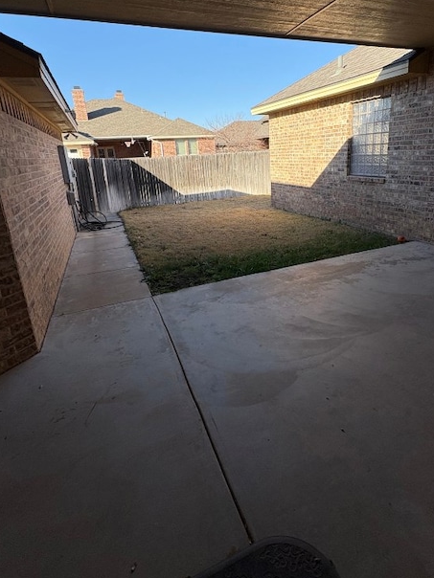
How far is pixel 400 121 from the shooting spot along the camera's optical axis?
5.95m

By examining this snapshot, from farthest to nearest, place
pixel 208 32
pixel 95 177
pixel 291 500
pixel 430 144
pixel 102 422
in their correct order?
1. pixel 95 177
2. pixel 430 144
3. pixel 208 32
4. pixel 102 422
5. pixel 291 500

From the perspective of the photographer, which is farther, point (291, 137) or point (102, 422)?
point (291, 137)

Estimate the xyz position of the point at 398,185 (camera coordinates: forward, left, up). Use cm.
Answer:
(633, -370, 214)

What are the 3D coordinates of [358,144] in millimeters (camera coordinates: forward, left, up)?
(7318, -3387, 3459)

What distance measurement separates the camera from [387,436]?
7.19 ft

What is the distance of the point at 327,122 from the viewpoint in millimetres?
7916

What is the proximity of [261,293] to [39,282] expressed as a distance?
262 cm

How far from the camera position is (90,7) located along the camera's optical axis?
3.25 metres

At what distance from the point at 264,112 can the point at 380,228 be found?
5618mm

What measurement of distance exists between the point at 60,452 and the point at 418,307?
3634mm

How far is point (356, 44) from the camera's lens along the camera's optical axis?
477 cm

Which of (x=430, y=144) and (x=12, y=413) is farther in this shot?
(x=430, y=144)

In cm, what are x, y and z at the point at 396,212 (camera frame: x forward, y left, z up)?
(652, -373, 161)

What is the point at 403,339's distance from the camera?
3.18 meters

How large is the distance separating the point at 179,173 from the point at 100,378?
40.7 feet

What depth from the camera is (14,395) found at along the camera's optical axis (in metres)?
2.90

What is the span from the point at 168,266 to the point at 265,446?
3.96 meters

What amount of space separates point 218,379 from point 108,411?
2.76 ft

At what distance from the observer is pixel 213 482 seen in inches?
79.9

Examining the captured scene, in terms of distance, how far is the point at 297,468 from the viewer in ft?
6.74

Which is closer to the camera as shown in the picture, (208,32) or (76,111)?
(208,32)

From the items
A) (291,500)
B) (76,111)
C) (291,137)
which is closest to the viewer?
(291,500)
